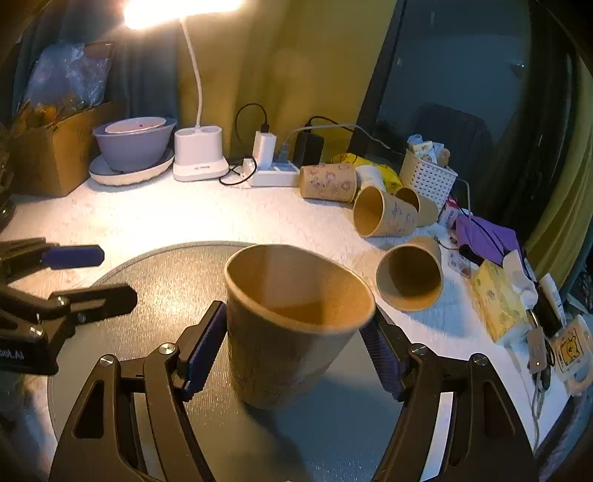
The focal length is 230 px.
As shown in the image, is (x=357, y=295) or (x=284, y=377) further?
(x=357, y=295)

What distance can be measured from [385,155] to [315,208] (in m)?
0.25

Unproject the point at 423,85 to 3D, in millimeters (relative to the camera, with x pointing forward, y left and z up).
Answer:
(455, -368, 447)

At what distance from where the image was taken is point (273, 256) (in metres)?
0.13

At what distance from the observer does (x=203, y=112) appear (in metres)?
0.35

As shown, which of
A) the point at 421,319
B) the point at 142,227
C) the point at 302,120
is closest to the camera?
the point at 421,319

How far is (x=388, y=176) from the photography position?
0.40 meters

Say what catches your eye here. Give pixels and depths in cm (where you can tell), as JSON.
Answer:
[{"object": "tissue pack", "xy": [497, 300]}, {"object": "white basket", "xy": [428, 178], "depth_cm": 37.2}, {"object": "round grey mat", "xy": [167, 267], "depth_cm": 20.1}, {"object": "brown paper cup", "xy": [293, 326], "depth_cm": 7.4}, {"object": "power strip", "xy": [274, 174], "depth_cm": 37.9}, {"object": "plate", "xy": [133, 177], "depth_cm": 29.0}]

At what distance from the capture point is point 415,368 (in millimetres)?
64

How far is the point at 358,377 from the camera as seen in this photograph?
15.2 centimetres

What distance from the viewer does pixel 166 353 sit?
0.223 ft

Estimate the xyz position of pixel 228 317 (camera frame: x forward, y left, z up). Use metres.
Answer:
(0.096, 0.029, -0.033)

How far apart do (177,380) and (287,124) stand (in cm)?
42.3

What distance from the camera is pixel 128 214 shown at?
24.7 centimetres

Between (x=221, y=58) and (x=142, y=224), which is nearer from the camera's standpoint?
(x=142, y=224)

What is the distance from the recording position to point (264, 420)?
0.12 metres

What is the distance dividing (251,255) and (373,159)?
46.6cm

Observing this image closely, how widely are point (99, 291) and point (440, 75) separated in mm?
842
